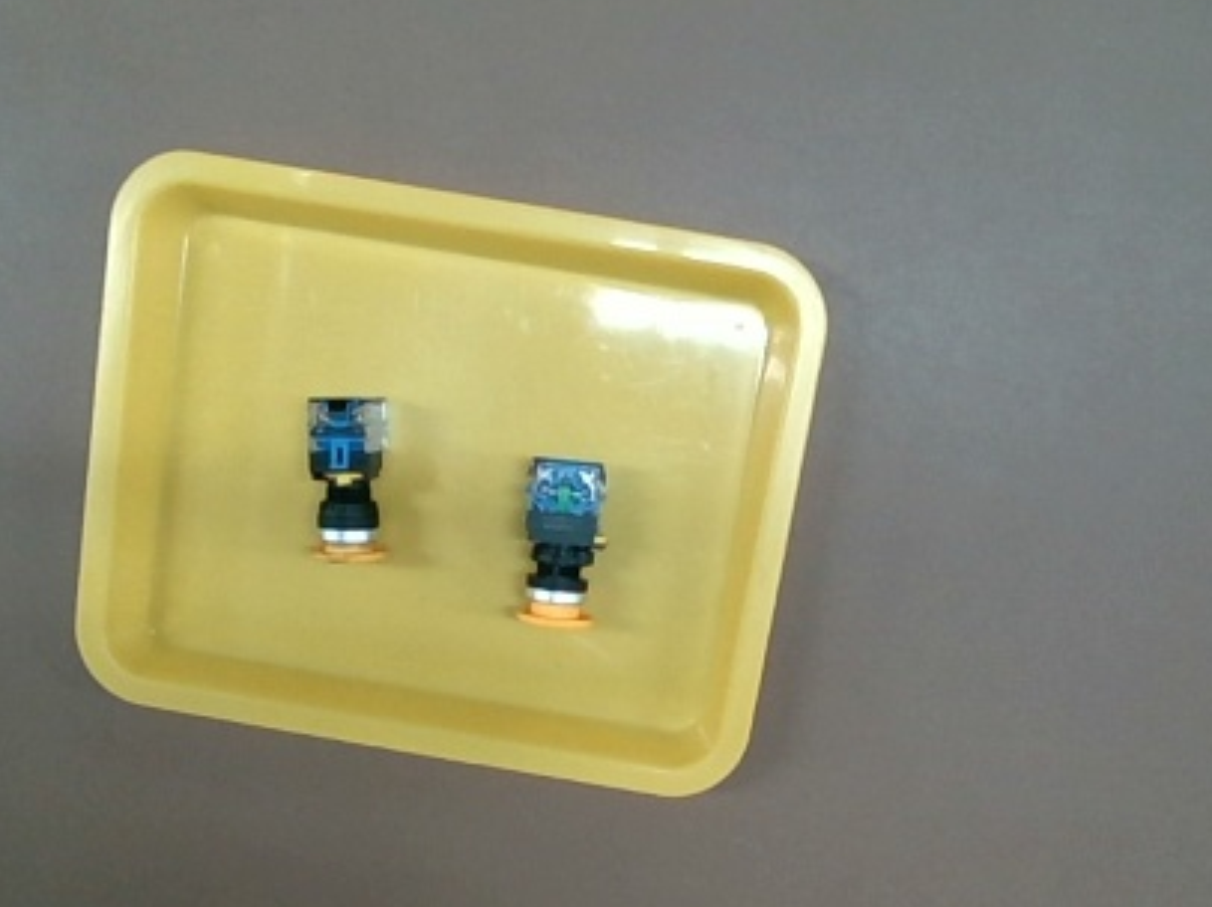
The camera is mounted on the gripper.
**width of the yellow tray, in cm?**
That'd be about 32.8 cm.

